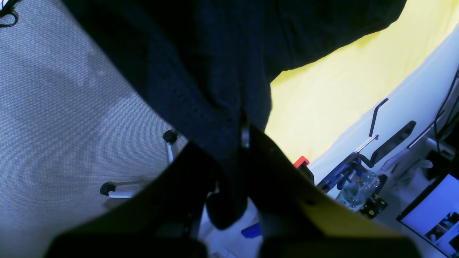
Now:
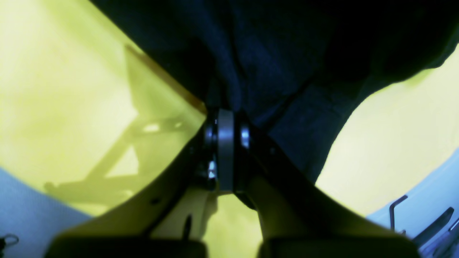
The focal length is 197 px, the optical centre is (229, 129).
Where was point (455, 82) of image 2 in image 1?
out of view
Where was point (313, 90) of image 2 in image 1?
out of view
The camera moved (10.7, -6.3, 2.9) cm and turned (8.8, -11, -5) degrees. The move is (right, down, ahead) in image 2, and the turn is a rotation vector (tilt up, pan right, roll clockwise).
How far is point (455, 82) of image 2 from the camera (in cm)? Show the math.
Match in image 1: out of view, so can't triangulate
Estimated depth ≈ 18.1 cm
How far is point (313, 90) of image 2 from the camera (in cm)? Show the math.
Match in image 1: out of view, so can't triangulate
Estimated depth ≈ 13.9 cm
